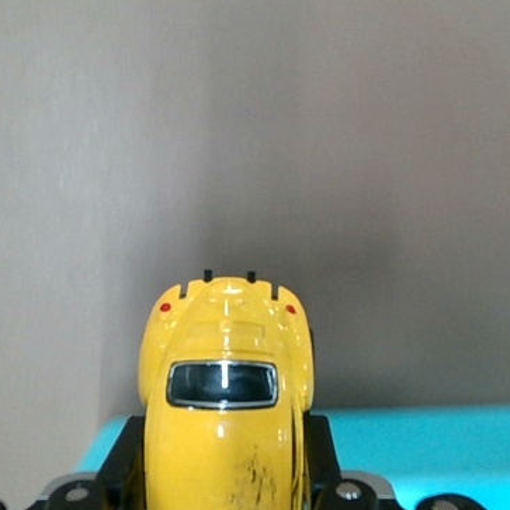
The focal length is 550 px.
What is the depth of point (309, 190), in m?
0.309
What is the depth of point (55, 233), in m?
0.288
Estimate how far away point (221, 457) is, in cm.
12.8
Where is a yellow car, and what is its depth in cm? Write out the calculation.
Location: (225, 351)
Edges: (146, 422), (302, 422)
Span in pixels = 302 − 146 = 156 px
Real span ≈ 3.9 cm
Depth = focal length × real span ÷ span in pixels = 550 × 3.9 ÷ 156 = 13.8 cm
